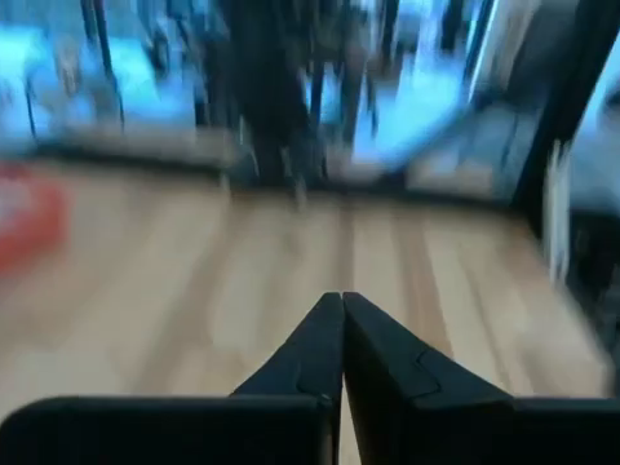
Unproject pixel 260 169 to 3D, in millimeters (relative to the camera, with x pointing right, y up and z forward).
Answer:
(-70, 88, 592)

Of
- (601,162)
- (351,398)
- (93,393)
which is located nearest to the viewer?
(351,398)

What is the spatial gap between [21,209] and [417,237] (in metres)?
0.439

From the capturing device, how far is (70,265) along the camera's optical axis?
16.71 inches

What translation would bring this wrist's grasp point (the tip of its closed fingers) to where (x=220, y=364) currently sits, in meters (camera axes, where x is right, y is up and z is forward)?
(-0.082, -0.086, 0.225)

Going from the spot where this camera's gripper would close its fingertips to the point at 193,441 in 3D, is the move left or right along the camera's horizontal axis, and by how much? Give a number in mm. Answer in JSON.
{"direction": "left", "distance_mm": 20}

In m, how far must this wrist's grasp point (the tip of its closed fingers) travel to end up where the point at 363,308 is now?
0.016

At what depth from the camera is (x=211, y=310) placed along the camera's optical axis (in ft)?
1.265

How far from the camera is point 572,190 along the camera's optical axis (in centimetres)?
58.3

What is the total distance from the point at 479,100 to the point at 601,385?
34.5 centimetres

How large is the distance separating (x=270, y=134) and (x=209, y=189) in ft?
0.381

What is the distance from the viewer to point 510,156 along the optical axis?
1.837 feet

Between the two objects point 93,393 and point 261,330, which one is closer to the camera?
point 93,393

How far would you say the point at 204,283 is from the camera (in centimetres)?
41.7

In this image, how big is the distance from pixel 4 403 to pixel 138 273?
16.0cm

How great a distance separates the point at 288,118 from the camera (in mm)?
552

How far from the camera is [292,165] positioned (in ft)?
1.932

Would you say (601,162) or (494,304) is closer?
(494,304)

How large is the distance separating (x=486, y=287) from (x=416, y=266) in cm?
7.6

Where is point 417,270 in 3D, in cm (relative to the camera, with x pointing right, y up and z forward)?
(12.0, -4.2, 46.5)

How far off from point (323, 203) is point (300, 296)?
0.198 metres

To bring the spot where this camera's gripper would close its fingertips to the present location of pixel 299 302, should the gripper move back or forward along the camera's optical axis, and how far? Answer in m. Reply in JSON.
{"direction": "forward", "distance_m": 0.294}

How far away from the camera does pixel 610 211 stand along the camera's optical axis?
0.571m

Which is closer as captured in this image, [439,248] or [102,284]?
[102,284]

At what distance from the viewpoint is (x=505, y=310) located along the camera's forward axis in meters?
0.419

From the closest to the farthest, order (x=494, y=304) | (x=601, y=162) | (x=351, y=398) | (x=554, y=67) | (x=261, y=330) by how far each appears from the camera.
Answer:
(x=351, y=398) → (x=261, y=330) → (x=494, y=304) → (x=554, y=67) → (x=601, y=162)

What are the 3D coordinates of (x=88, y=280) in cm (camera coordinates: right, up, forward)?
(-21.7, -4.8, 40.7)
